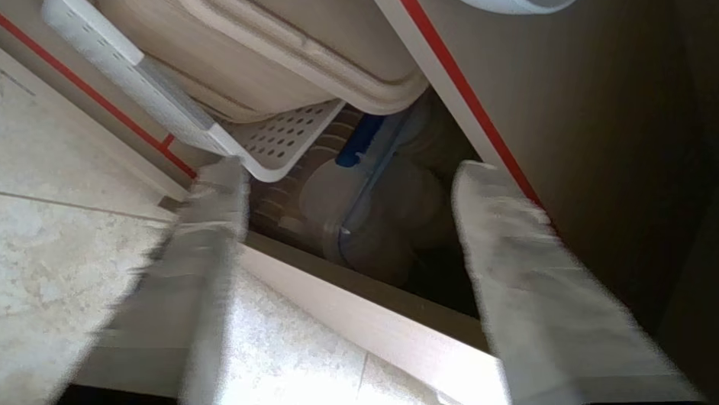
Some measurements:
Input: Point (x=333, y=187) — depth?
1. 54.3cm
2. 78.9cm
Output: 1. 54.3cm
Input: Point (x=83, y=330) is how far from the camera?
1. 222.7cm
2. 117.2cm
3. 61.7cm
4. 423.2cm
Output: 3. 61.7cm
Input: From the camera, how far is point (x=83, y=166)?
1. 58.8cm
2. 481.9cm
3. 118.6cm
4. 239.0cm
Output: 1. 58.8cm
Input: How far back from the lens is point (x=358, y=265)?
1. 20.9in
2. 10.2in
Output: 1. 20.9in
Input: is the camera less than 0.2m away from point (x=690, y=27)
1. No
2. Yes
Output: 1. No
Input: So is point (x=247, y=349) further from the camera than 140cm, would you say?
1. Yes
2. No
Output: 2. No
